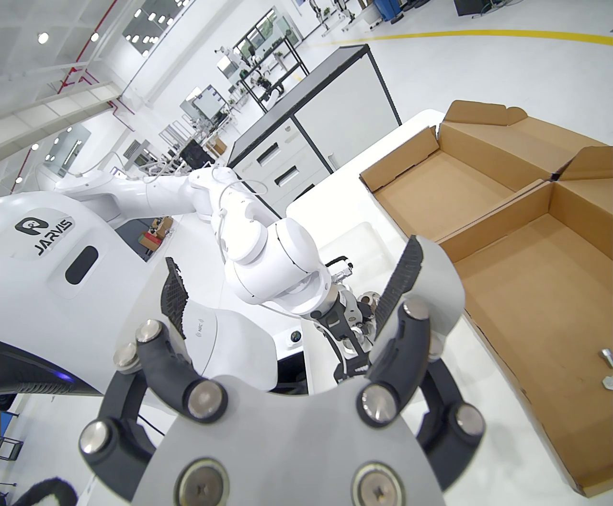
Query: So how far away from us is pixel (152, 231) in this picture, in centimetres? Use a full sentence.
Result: From the viewpoint of this photo, pixel (152, 231) is 521 centimetres away.
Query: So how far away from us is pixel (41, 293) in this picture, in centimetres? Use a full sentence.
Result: From the viewpoint of this photo, pixel (41, 293) is 27 centimetres away.
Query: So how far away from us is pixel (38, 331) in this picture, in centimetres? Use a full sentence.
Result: From the viewpoint of this photo, pixel (38, 331) is 26 centimetres away.
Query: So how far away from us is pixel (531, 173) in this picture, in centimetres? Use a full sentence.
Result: From the viewpoint of this photo, pixel (531, 173) is 34 centimetres away.
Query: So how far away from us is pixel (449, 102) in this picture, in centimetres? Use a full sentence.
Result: From the viewpoint of this photo, pixel (449, 102) is 179 centimetres away.
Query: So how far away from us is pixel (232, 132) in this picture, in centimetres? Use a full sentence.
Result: From the viewpoint of this photo, pixel (232, 132) is 509 centimetres away.
